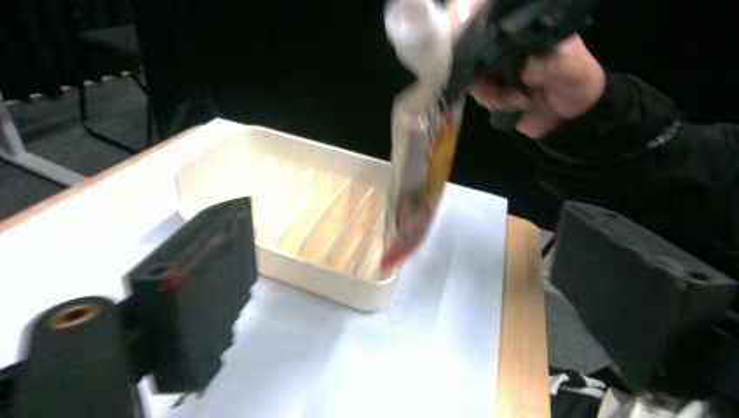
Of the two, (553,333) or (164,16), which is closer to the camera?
(553,333)

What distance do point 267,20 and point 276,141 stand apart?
97.2 cm

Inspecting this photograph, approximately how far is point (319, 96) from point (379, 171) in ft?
3.060

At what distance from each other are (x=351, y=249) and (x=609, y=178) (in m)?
0.235

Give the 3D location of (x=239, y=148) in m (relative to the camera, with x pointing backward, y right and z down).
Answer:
(-0.438, -0.151, -0.070)

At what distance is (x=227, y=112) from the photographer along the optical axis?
4.932 ft

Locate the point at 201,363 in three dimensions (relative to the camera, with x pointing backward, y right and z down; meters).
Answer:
(-0.072, -0.032, 0.029)

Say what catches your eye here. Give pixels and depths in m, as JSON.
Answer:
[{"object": "tray", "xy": [298, 216], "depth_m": 0.368}, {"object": "pouch", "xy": [419, 147], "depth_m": 0.187}]

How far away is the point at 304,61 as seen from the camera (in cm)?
123.9

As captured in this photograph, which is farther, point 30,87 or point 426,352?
point 30,87

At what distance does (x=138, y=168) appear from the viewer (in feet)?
1.657

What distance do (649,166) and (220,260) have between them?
1.131ft

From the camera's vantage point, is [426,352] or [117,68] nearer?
[426,352]

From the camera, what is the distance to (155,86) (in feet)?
4.744

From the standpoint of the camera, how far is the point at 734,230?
0.308 metres

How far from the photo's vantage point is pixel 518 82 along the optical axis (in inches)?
9.93

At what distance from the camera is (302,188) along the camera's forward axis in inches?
16.36

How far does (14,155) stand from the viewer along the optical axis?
1.515 m
